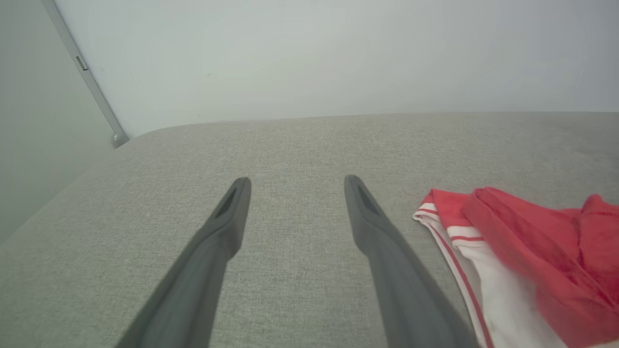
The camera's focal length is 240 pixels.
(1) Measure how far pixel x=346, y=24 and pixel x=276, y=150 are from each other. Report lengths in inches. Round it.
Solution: The distance is about 14 inches.
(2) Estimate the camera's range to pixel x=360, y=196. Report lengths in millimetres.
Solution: It's 91 millimetres away.
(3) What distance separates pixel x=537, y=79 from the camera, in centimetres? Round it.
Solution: Pixel x=537, y=79 sits about 55 centimetres away.
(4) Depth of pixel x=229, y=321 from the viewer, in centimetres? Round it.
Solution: Its depth is about 16 centimetres.
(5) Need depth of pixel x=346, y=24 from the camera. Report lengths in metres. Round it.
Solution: 0.52 metres or so.
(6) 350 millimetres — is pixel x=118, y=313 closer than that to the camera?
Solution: yes
